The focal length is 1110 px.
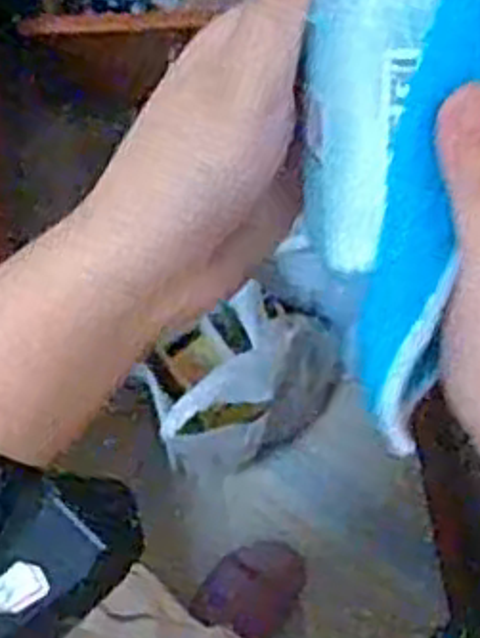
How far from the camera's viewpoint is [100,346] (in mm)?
326

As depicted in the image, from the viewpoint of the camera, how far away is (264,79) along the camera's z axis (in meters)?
0.30

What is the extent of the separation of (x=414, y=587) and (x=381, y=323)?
10.9cm

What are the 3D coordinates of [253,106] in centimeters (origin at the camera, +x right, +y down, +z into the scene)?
(0.4, -5.8, 30.0)

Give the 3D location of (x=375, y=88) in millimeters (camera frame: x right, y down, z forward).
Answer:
(34, -57, 270)

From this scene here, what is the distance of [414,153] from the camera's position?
0.26 meters

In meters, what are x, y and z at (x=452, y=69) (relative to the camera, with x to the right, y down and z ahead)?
(0.050, -0.059, 0.256)

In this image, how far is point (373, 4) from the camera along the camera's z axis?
266mm

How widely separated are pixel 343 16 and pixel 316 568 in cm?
17.3

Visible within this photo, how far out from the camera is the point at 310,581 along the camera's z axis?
35.5cm

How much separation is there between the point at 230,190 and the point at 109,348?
0.194 feet

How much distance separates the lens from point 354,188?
0.28 meters

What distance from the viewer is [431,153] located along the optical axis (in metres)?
0.26

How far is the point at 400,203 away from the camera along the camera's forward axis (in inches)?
10.58

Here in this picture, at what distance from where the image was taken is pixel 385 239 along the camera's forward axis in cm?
27.2
